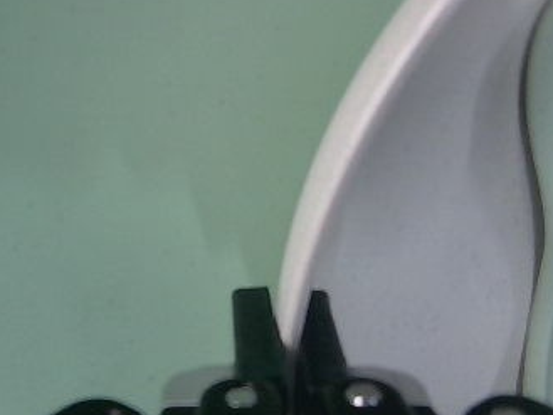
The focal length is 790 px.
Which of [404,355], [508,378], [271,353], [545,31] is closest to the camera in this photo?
[271,353]

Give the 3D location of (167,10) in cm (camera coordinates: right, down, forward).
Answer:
(-2.2, -4.0, 15.7)

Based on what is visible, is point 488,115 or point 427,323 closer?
point 488,115

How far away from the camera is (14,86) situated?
148 mm

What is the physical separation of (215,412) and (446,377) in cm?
10.1

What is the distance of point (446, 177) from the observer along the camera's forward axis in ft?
0.559

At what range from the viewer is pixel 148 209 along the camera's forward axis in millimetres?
170

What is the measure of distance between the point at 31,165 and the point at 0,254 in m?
0.020

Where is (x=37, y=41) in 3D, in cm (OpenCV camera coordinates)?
(-4.6, -3.2, 14.7)

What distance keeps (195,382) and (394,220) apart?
60mm

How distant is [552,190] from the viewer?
7.14 inches

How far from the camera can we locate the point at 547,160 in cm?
17.6

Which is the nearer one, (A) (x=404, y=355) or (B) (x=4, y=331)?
(B) (x=4, y=331)

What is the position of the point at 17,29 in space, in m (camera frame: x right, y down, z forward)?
(-0.049, -0.034, 0.144)

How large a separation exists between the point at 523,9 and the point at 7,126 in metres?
0.104

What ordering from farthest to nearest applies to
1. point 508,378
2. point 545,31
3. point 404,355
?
point 508,378 → point 404,355 → point 545,31

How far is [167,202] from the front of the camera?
171 millimetres

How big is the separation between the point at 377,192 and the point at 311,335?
0.114 ft

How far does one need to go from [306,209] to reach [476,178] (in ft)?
0.165

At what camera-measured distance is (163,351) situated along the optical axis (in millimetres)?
183

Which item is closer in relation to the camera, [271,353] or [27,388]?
[271,353]

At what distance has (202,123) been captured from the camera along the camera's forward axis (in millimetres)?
169

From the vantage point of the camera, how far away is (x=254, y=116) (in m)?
0.174
